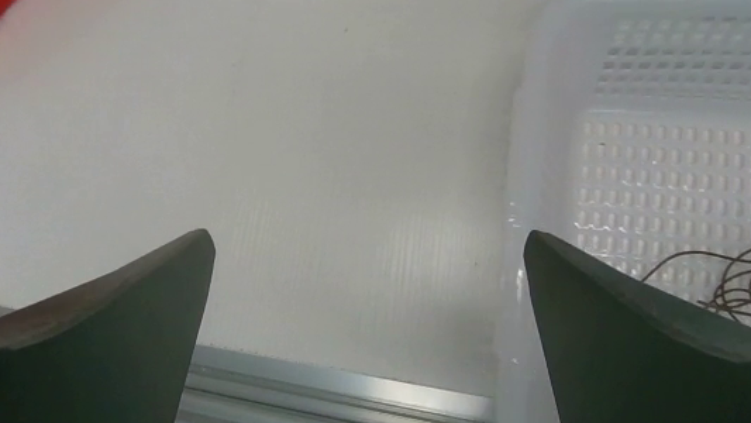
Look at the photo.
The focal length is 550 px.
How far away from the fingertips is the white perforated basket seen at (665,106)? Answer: approximately 31.5 cm
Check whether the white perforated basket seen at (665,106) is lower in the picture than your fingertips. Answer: no
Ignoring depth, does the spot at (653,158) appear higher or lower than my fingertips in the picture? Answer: higher
